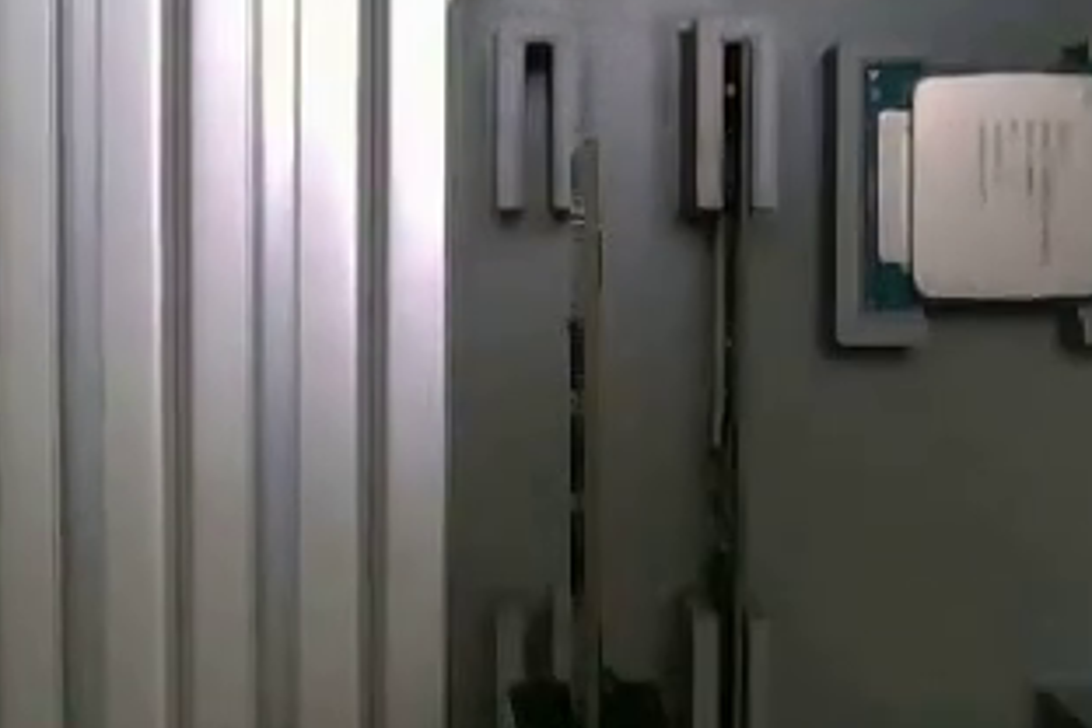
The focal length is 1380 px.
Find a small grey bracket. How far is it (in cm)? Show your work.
Pixel: (708, 40)
Edge pixels: (685, 117), (780, 115)
Apparent span = √((780 - 685)² + (117 - 115)²) = 95 px
Physical span ≈ 1.6 cm
Distance = focal length · physical span / apparent span = 1380 · 1.6 / 95 = 23.2 cm
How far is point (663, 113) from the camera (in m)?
0.27
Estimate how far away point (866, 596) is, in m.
0.27
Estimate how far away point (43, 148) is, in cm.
27.8
